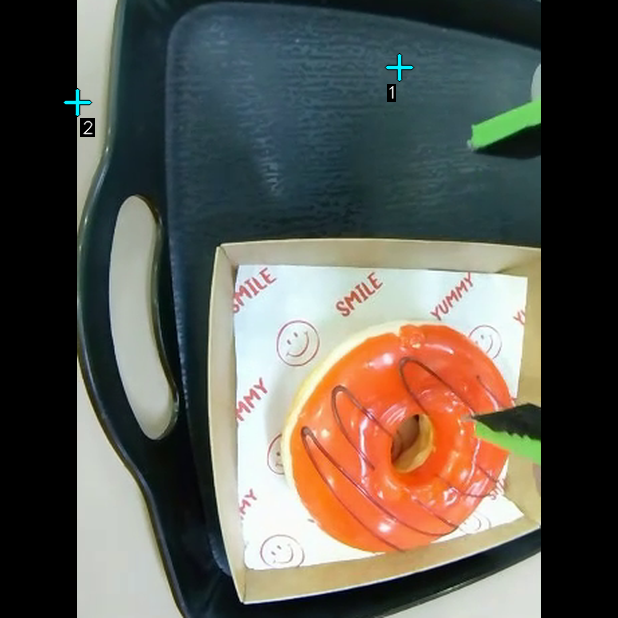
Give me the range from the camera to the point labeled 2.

about 16.1 cm

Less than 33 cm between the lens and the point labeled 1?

yes

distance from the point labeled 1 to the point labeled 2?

about 13.6 cm

